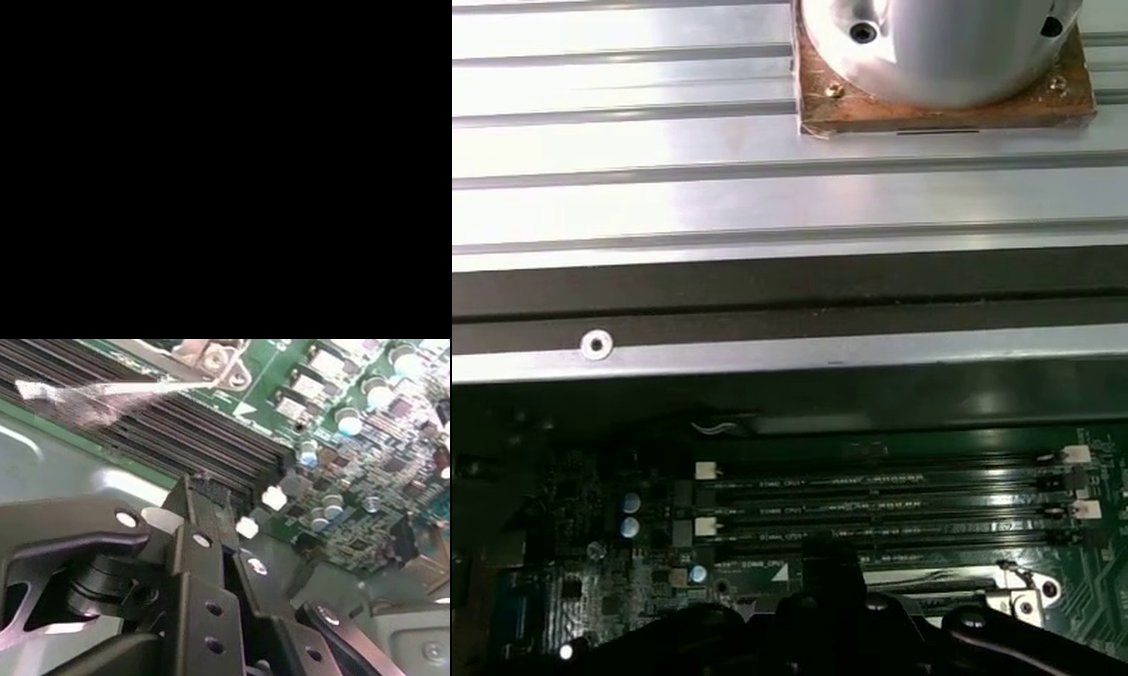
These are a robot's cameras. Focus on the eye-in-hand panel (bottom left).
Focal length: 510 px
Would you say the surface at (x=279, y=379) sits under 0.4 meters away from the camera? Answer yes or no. Yes
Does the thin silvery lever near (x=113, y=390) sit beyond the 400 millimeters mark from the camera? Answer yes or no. No
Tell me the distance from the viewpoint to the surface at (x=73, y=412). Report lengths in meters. 0.204 meters
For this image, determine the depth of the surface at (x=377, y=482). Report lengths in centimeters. 22.6 centimeters
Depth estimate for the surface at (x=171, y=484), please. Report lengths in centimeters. 23.0 centimeters
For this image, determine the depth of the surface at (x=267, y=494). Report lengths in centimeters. 20.9 centimeters
